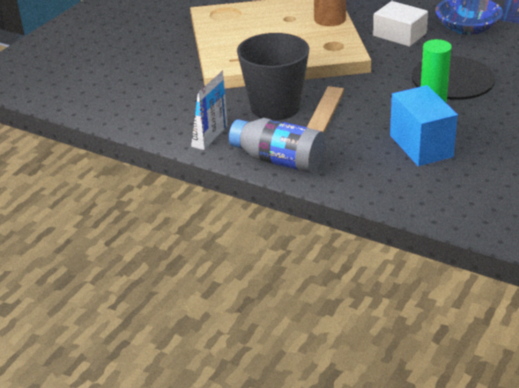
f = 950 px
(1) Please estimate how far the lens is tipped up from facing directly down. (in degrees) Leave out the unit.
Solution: 53
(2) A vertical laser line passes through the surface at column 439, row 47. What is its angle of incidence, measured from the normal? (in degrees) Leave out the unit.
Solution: 1
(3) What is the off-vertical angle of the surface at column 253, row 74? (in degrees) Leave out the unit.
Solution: 9
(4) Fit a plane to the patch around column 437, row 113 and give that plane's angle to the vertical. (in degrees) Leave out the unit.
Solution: 90
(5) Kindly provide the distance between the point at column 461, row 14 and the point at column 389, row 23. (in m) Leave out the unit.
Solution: 0.124
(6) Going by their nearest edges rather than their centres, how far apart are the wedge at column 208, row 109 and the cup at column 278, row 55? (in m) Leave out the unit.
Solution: 0.026
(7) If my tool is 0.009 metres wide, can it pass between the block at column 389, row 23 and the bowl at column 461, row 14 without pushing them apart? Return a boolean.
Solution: True
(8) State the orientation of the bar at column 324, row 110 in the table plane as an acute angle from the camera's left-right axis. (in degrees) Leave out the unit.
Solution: 72
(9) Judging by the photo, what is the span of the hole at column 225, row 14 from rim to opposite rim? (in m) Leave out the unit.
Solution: 0.044
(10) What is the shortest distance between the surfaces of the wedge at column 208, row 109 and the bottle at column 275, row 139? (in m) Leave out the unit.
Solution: 0.033
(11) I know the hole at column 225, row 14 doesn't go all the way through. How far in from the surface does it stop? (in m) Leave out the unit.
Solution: 0.005
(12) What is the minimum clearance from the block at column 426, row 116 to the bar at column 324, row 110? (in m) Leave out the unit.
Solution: 0.073
